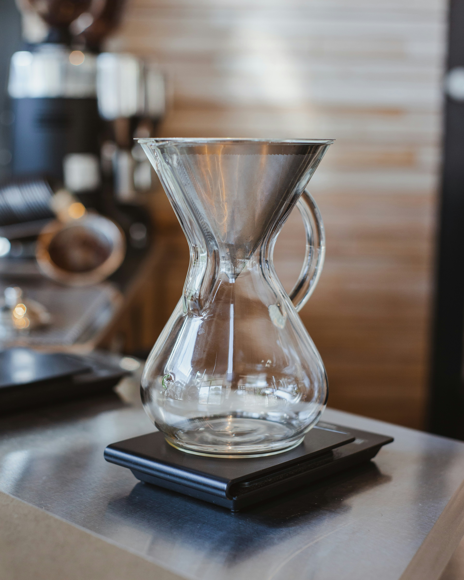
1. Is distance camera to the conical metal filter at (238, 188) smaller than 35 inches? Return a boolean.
true
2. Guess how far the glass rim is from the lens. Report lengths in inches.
26.8 inches
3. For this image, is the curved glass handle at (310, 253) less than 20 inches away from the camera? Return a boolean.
false
